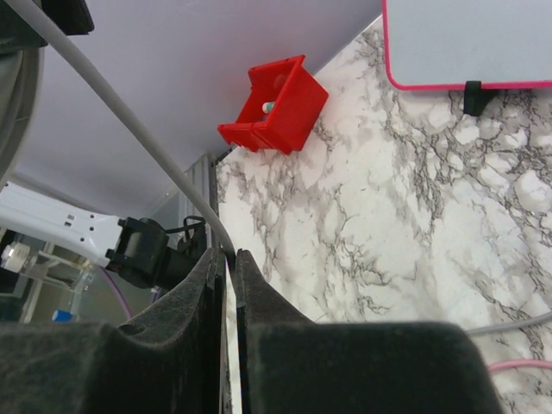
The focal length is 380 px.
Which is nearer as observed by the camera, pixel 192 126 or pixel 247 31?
pixel 247 31

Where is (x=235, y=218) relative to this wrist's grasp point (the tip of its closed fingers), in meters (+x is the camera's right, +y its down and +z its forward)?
(-0.047, -0.001, 0.450)

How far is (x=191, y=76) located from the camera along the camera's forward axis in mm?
654

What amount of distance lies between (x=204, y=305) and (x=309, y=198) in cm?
42.0

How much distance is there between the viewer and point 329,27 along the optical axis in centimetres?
63.2

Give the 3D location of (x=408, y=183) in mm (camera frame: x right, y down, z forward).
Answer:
(138, -25, 405)

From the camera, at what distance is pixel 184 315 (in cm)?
8.0

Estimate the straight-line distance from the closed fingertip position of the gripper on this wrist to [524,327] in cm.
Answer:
24.5

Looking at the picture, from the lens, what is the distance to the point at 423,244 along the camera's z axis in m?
0.36

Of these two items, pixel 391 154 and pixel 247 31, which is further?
pixel 247 31

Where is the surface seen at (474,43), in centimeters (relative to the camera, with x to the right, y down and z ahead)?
(18.2, -15.1, 35.9)

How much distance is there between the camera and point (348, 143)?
0.50 m

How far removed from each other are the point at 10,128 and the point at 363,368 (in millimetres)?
189

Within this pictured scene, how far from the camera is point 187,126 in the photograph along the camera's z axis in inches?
28.63

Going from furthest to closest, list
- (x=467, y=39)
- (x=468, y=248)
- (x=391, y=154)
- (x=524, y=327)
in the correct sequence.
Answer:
(x=391, y=154), (x=467, y=39), (x=468, y=248), (x=524, y=327)

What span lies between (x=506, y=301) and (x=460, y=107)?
0.21 meters

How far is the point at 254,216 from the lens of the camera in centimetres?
56.7

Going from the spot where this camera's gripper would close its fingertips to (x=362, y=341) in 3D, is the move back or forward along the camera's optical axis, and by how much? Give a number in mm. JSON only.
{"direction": "back", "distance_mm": 115}

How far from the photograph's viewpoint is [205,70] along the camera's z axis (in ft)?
2.14

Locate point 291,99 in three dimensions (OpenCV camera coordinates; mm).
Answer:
(21, -150, 528)

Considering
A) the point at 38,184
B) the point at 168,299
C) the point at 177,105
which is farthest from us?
the point at 38,184

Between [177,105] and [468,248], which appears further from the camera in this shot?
[177,105]

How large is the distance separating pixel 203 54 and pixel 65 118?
0.29 meters

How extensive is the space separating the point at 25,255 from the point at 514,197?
925 millimetres

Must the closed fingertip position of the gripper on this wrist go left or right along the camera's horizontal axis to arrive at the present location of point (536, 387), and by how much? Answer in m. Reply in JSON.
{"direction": "right", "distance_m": 0.190}

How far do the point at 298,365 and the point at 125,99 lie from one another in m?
0.72

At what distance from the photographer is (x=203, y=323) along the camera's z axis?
75 millimetres
